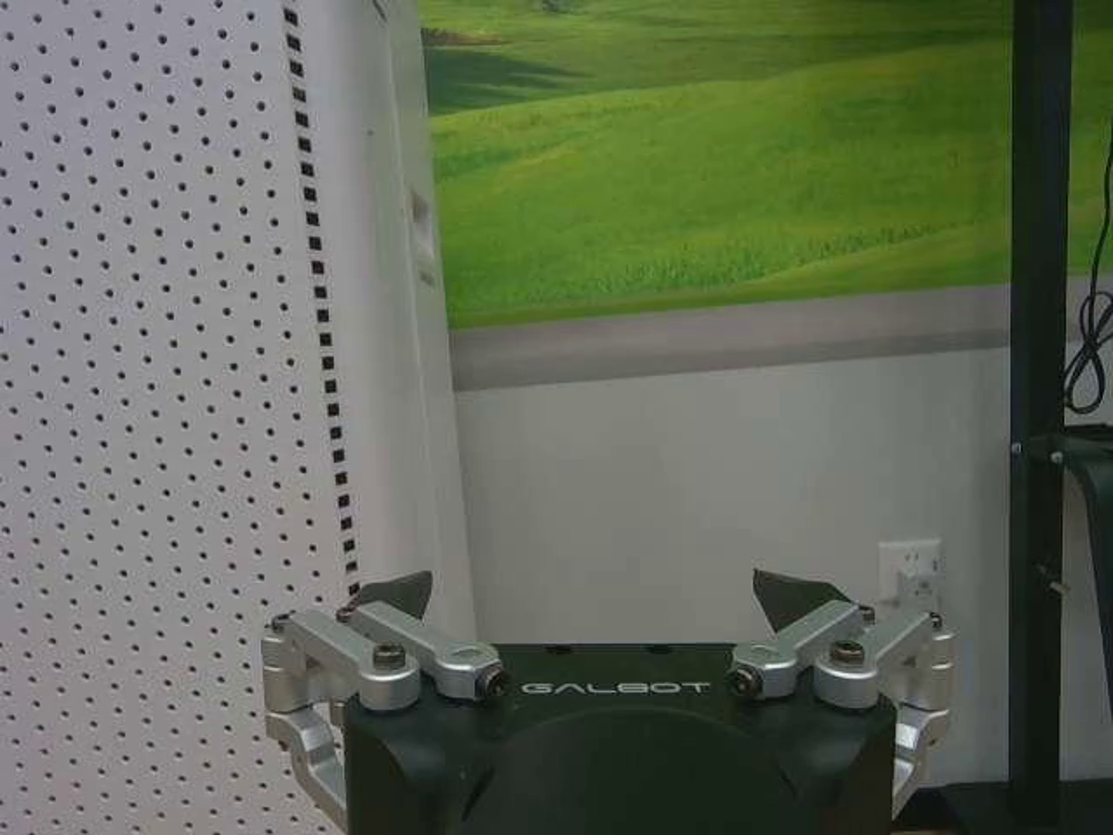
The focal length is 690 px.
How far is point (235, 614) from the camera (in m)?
0.421
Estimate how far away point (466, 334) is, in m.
0.935
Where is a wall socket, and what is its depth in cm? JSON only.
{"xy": [910, 566], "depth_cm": 93.9}
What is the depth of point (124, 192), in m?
0.397
